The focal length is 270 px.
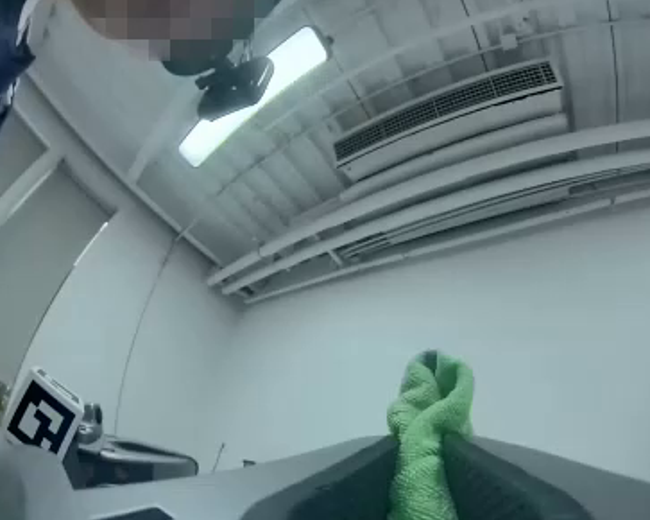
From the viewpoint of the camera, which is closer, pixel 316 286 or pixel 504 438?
pixel 504 438

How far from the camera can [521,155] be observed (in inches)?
44.02

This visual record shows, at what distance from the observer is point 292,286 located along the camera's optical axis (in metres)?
2.674

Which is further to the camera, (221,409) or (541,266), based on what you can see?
(221,409)

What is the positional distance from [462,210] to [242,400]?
7.780ft

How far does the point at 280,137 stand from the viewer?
6.380ft

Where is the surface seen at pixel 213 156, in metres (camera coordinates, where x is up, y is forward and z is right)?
(0.815, 2.227, -0.910)

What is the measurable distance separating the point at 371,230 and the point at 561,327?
1.310 m

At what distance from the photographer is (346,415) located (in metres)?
1.487

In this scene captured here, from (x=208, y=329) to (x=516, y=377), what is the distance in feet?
9.607

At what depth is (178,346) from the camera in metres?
2.651

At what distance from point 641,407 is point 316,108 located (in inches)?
92.27

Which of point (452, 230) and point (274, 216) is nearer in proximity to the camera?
point (452, 230)

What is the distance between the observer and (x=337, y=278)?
7.871 ft

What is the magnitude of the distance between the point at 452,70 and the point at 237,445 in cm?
303.1

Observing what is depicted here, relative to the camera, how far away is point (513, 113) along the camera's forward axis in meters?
1.109

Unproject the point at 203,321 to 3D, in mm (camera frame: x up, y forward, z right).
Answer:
(-619, 2940, -1320)

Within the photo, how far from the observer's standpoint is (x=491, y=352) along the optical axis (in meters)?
1.097

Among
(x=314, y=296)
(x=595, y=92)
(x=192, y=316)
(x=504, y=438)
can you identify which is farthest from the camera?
(x=192, y=316)

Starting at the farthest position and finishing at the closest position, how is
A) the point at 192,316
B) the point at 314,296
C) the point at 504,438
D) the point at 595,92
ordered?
the point at 192,316 > the point at 314,296 > the point at 595,92 > the point at 504,438

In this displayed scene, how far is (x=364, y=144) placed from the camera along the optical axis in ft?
5.170

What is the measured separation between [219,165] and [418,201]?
5.335 ft

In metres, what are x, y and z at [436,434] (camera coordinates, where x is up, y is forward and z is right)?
(-0.071, 0.088, 0.040)
